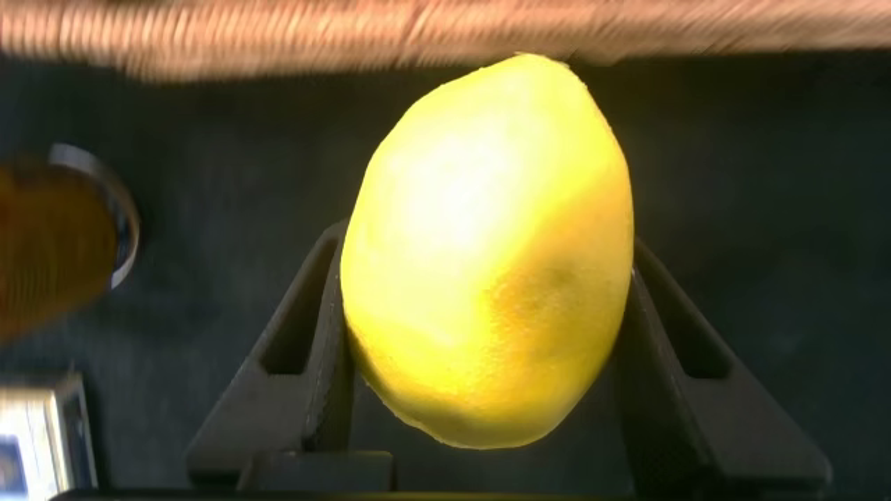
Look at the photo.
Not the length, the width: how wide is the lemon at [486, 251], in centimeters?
roughly 6 centimeters
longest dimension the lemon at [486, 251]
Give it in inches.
It's 3 inches long.
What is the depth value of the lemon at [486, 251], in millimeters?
I'd estimate 80 millimeters.
